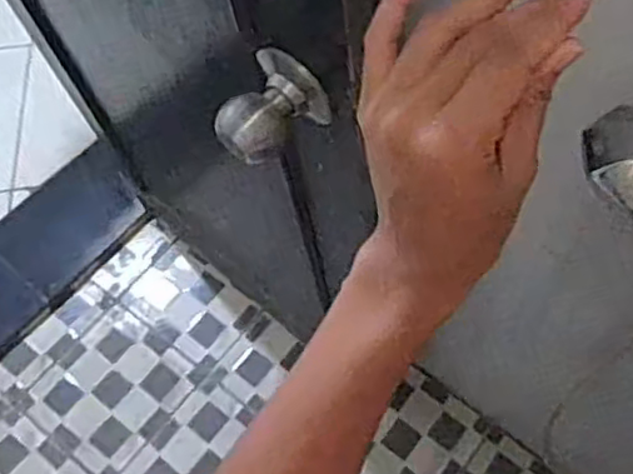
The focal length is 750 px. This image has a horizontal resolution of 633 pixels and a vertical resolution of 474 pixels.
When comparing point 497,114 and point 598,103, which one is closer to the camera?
point 497,114

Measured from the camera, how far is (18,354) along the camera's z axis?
1.548 metres

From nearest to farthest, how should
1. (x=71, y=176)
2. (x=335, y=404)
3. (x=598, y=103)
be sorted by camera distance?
(x=335, y=404) → (x=598, y=103) → (x=71, y=176)

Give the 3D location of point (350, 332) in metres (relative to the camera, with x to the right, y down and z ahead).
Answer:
(0.016, 0.040, 0.328)

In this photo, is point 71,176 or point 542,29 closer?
point 542,29

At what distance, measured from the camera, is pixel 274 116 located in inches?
21.08

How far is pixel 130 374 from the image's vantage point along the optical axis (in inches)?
58.72

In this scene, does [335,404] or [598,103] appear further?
[598,103]

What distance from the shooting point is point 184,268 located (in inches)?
61.85

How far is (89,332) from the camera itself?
1539 mm

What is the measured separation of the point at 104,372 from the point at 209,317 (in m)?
0.205

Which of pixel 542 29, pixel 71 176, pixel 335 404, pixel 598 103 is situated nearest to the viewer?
pixel 542 29

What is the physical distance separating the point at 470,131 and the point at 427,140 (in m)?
0.016

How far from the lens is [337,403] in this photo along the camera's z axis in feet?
1.073

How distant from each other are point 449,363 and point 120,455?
60.3cm

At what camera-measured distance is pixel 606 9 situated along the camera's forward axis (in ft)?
1.443

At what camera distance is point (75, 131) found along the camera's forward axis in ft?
5.543

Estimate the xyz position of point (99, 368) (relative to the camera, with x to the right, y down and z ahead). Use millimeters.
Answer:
(-386, 234, 1503)

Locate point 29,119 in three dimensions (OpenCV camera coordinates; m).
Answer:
(-0.609, -0.263, 1.732)

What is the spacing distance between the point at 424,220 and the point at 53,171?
149.7 cm

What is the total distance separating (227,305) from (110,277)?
237 millimetres

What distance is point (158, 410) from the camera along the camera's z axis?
146.2cm

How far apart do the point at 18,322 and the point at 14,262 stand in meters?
0.120
